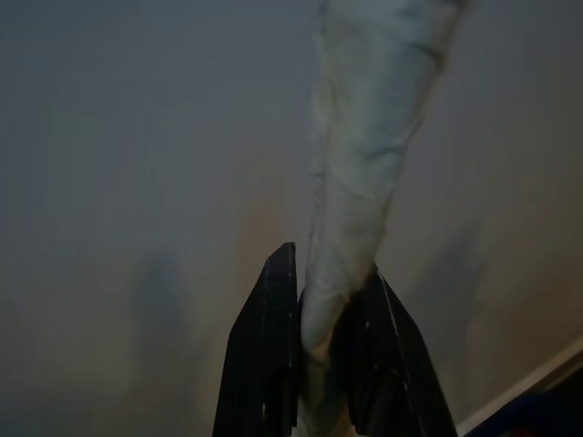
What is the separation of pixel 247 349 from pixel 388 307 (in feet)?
0.096

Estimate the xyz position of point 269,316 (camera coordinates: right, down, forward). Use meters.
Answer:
(-0.005, 0.019, 0.071)

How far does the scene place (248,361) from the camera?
0.220 ft

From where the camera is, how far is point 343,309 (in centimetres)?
7.5

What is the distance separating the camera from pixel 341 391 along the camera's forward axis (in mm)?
78

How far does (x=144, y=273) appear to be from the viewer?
23.0 centimetres

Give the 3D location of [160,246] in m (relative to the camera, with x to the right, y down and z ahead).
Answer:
(-0.083, 0.018, 0.228)

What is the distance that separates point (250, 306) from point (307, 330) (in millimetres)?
12

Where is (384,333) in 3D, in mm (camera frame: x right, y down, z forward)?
(17, 23, 72)

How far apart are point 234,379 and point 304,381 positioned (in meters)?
0.016

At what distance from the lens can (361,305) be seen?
0.243ft

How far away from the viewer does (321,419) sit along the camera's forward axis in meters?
0.080

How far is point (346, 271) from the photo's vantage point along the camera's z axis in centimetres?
7.2

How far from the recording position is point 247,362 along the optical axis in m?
0.067

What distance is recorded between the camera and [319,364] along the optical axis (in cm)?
7.5
